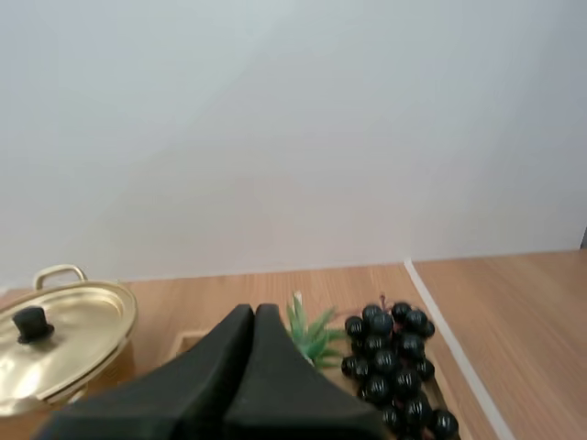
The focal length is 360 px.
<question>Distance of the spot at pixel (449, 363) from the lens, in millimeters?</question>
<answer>The camera is 353 mm from the spot at pixel (449, 363).</answer>
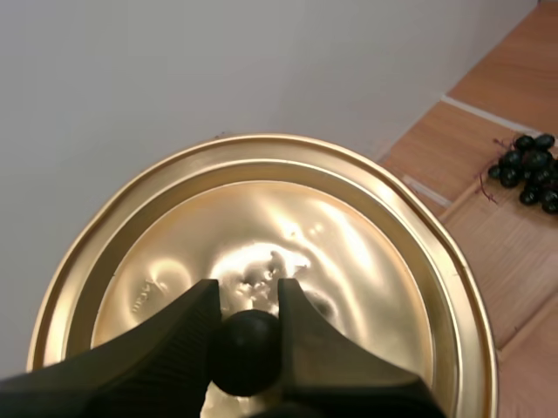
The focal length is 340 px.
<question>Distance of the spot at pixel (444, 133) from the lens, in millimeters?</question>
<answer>The camera is 558 mm from the spot at pixel (444, 133).</answer>
